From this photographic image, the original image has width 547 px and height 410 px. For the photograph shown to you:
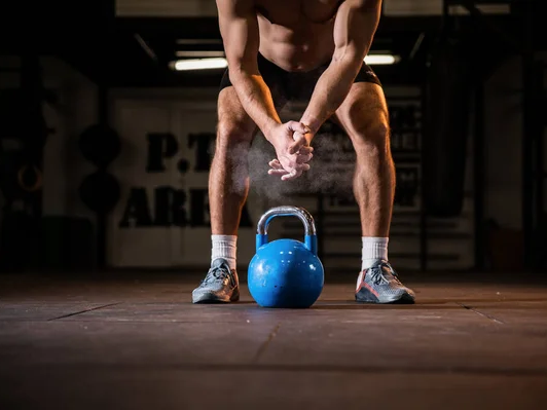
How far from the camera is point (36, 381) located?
1354 millimetres

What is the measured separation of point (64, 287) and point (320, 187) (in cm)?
509

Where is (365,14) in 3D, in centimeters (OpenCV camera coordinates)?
(35, -72, 295)

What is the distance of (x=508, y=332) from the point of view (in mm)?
2034

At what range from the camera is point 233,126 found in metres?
3.11

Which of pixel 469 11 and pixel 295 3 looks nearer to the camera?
pixel 295 3

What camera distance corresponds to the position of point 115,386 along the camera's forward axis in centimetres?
131

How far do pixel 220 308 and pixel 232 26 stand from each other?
1.06 metres

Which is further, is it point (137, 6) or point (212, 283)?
point (137, 6)

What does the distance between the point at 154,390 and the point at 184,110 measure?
854 cm

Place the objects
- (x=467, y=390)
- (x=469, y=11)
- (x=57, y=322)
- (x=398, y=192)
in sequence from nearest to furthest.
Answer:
1. (x=467, y=390)
2. (x=57, y=322)
3. (x=469, y=11)
4. (x=398, y=192)

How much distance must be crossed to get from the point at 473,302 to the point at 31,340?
1867mm

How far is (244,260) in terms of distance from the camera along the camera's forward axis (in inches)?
366

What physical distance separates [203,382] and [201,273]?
529cm

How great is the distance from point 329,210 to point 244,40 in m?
6.34

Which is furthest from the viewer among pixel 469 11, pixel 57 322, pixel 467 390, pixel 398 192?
pixel 398 192

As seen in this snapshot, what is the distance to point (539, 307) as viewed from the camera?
2836mm

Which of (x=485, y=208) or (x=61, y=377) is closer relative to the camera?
(x=61, y=377)

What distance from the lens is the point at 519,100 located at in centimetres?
927

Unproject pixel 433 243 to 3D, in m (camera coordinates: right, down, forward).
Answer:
(1.90, 0.45, 9.23)

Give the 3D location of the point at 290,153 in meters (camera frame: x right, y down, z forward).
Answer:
(0.06, -0.17, 2.59)

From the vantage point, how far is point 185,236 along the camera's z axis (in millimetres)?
9509

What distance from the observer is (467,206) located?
366 inches
